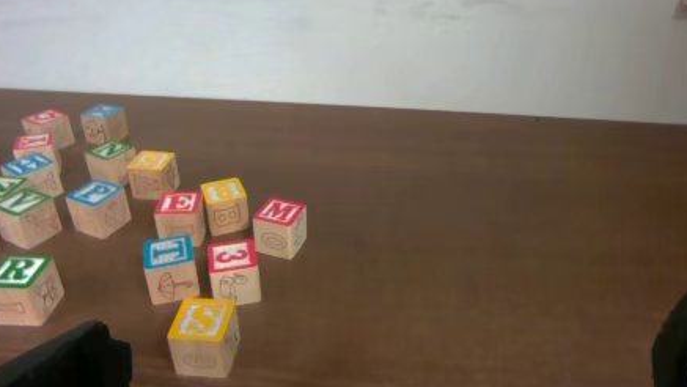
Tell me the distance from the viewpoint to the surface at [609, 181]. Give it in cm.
48.8 cm
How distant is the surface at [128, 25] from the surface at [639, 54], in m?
0.593 m
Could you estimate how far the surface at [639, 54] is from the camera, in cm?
56.8 cm
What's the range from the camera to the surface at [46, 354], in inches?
3.0 in
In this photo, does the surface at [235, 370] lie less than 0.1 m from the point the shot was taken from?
nope
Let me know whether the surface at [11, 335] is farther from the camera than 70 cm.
nope
